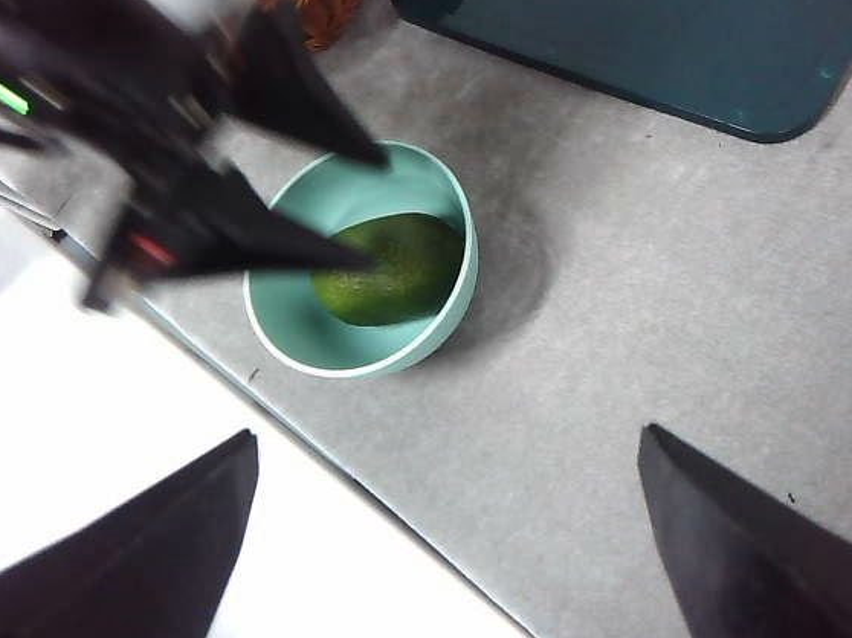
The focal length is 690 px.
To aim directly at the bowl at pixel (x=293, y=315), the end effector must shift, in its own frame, down.
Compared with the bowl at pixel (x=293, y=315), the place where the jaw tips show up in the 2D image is lower.
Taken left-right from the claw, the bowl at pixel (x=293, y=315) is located 3.1 inches left.
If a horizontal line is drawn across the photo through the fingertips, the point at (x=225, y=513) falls below it.
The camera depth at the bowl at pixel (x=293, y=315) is 13.8 inches.
